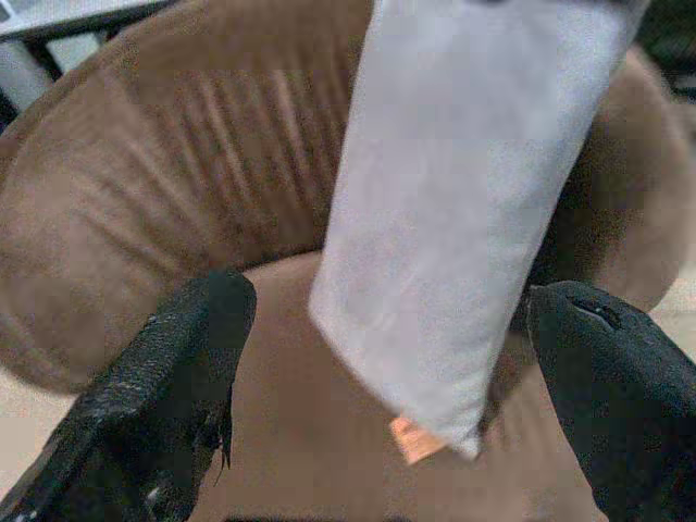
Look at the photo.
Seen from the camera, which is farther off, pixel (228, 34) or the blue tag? not visible
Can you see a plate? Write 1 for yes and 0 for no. 0
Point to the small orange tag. (419, 439)
